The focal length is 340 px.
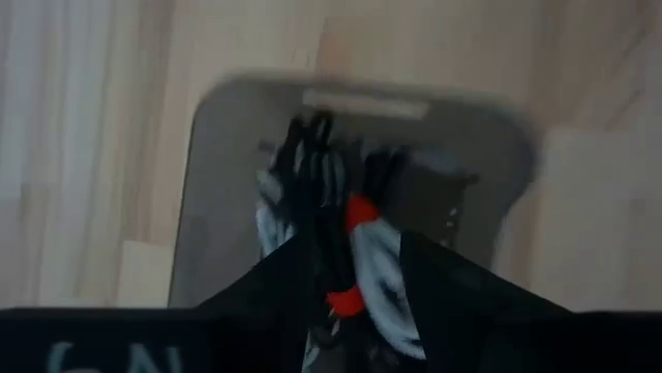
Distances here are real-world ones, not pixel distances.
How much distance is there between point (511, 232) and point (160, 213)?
209 mm

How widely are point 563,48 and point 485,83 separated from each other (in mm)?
42

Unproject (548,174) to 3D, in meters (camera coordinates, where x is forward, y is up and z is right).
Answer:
(0.175, 0.008, 0.114)

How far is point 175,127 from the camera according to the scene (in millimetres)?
209

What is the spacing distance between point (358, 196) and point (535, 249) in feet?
0.323

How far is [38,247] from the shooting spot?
0.229m

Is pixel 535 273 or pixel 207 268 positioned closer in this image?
pixel 535 273

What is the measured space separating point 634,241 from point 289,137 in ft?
0.620

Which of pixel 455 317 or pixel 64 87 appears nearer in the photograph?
pixel 455 317

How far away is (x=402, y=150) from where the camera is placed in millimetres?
186

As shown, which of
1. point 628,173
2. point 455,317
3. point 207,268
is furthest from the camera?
point 207,268

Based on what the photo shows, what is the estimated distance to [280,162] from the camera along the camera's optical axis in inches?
7.45

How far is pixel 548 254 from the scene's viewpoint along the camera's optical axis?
176mm

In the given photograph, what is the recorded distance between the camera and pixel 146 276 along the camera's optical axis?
8.50 inches

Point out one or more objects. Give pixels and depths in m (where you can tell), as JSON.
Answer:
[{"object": "grey tray", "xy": [207, 207], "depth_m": 0.207}, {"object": "red tie", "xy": [357, 223]}]

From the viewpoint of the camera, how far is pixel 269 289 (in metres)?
0.066

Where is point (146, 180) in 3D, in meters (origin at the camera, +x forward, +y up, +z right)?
(0.214, 0.006, -0.120)

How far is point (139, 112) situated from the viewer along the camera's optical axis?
0.698 ft
